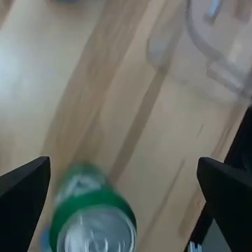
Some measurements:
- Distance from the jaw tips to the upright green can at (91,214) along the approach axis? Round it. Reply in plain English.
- 0.03 metres forward.
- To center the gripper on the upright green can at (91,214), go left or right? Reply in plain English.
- Left for the upright green can at (91,214).
